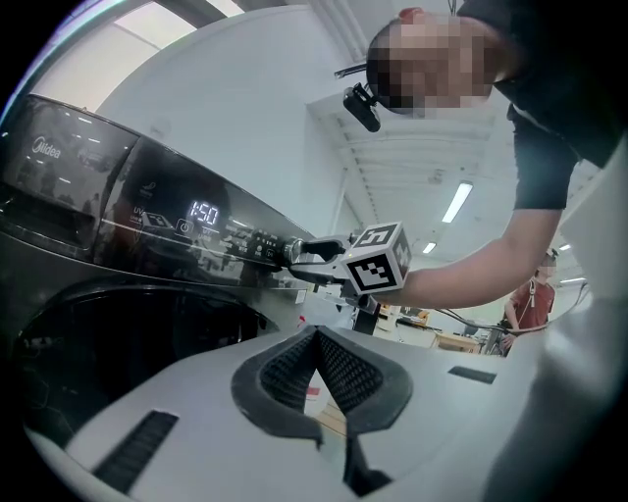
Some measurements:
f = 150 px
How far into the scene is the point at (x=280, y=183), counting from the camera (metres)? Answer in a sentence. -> Relative to the camera, the point at (x=280, y=183) sits at a depth of 1.20m.
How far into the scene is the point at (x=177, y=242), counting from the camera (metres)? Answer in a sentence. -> Relative to the camera, the point at (x=177, y=242) sits at a depth of 0.13m.
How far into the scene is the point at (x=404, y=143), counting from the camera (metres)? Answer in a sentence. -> Relative to the camera, the point at (x=404, y=143) sits at a depth of 1.55m.
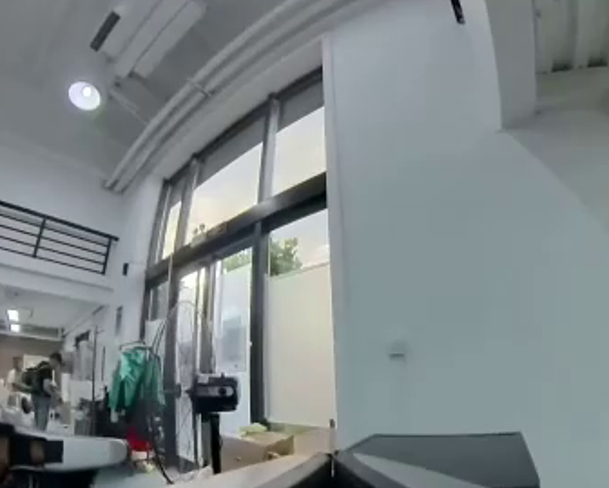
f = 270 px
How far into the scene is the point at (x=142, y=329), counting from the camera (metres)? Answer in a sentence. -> Relative to the camera, the point at (x=142, y=329) sits at a depth of 3.82m.
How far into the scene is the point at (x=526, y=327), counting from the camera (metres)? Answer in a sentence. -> Relative to the camera, the point at (x=526, y=327) sits at a depth of 0.96m.
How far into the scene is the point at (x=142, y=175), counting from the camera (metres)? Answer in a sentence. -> Relative to the camera, the point at (x=142, y=175) sits at a depth of 4.79m.
